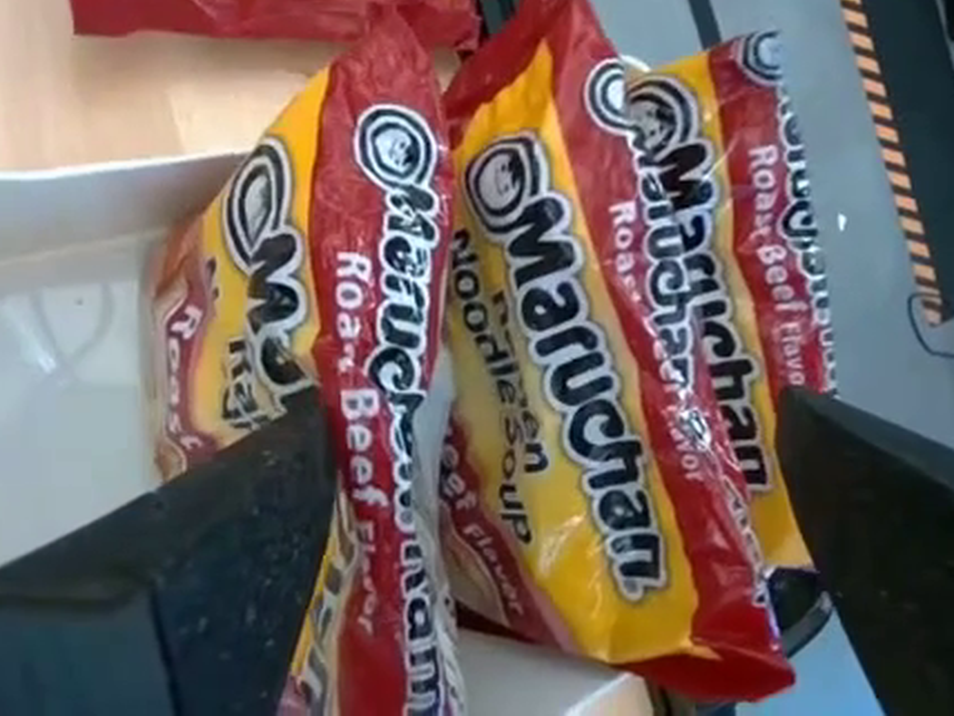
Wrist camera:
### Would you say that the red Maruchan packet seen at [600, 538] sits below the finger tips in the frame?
yes

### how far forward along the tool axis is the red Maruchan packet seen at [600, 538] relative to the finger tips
around 0.7 in

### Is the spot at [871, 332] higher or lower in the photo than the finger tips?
higher

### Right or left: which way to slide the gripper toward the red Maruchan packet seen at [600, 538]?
right

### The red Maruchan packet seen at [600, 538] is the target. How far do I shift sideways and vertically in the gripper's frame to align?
right by 0.5 in; down by 1.3 in

